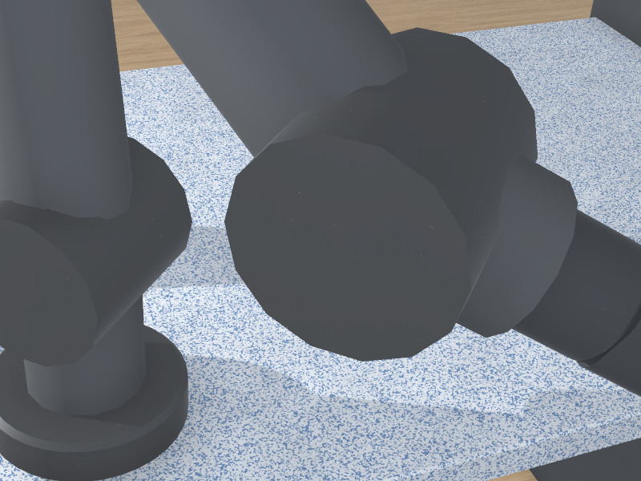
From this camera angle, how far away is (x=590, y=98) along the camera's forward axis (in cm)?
120.8

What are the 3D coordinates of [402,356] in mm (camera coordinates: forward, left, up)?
(435, -34, -48)

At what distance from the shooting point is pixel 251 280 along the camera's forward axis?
0.447 m

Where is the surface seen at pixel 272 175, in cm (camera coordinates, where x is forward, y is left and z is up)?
(41.4, 1.9, 2.6)

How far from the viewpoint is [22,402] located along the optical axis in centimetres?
70.0

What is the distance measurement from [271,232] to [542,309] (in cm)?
12.5

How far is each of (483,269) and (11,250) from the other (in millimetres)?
295

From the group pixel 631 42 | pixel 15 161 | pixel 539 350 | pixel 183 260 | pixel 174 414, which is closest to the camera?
pixel 15 161

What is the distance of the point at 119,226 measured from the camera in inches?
24.72

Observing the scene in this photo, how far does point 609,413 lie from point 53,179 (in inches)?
17.12

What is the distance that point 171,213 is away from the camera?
669 millimetres

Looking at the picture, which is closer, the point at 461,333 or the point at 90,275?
the point at 90,275

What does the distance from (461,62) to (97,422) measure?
36.6cm

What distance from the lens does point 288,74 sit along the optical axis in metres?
0.430

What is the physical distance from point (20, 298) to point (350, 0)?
29.3cm

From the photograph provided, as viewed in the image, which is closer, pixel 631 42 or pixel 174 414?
pixel 174 414

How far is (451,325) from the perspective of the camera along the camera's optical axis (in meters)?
0.417

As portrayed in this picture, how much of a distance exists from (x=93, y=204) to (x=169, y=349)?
17.3cm

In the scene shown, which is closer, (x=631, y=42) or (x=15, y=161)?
(x=15, y=161)

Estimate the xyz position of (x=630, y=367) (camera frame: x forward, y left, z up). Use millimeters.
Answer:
(479, -141, -58)

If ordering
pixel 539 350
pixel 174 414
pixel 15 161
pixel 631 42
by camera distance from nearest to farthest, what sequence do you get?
1. pixel 15 161
2. pixel 174 414
3. pixel 539 350
4. pixel 631 42

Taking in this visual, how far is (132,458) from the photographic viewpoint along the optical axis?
0.691 metres

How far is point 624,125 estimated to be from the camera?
3.793 ft
